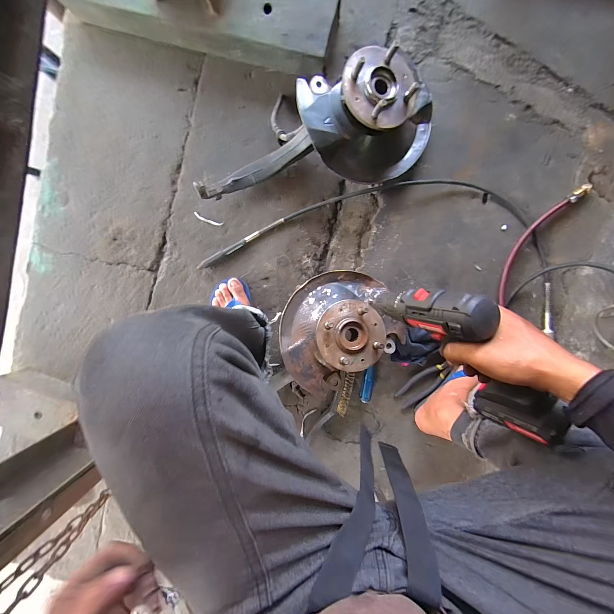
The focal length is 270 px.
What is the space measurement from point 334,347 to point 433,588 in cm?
32.2

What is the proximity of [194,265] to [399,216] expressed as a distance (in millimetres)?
492

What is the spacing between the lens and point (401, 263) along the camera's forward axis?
60.9 cm

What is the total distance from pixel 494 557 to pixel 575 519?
0.283 feet

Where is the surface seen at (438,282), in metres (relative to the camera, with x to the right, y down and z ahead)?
(0.297, -0.055, 0.605)

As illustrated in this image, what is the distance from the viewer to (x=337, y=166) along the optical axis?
517mm

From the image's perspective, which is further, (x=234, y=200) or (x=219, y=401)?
(x=234, y=200)

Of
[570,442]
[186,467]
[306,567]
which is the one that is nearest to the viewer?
[186,467]

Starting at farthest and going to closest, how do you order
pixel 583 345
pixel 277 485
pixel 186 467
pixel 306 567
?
pixel 583 345 → pixel 306 567 → pixel 277 485 → pixel 186 467

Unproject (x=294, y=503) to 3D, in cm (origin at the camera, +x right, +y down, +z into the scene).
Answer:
(-1.2, 18.9, 25.7)

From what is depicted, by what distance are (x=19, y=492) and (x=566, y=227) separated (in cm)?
121.9

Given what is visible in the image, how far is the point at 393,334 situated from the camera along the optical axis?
1.898 ft

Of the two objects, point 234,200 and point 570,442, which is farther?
point 234,200

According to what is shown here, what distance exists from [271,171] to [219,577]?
63.4 centimetres

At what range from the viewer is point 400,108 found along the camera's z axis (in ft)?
1.55

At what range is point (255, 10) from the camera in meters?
0.51

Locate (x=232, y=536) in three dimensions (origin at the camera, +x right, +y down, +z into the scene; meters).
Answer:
(-0.060, 0.184, 0.215)

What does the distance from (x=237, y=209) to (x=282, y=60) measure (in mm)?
304

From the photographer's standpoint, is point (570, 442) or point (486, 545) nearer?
point (486, 545)

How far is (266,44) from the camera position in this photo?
0.53 m

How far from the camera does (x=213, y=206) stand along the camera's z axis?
0.63 meters

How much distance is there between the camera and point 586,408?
22.9cm

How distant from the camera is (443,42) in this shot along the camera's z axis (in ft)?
1.74
